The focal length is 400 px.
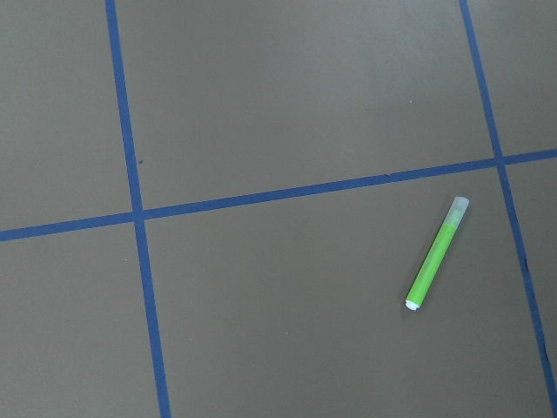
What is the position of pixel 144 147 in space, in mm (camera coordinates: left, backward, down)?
(132, -396, -62)

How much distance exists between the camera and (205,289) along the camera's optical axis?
0.385 meters

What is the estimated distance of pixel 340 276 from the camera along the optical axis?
0.382m

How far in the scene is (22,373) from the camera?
387 mm

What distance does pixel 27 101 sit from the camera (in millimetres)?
403

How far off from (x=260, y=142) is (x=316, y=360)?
8.40 inches

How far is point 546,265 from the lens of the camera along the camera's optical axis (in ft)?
1.232

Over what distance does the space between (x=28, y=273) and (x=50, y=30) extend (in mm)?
245

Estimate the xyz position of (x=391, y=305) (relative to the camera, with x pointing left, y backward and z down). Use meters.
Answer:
(-0.106, -0.379, 0.089)

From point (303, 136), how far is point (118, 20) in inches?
8.68

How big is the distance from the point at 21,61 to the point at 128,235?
0.689 ft

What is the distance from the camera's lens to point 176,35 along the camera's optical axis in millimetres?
402

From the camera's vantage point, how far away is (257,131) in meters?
0.393

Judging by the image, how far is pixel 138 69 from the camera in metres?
0.402

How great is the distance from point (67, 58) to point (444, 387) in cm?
48.4

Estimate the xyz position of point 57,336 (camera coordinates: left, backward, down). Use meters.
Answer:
(0.213, -0.388, 0.121)

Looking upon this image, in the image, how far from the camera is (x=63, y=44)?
40.6cm

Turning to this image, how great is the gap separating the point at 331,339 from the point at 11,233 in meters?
0.326
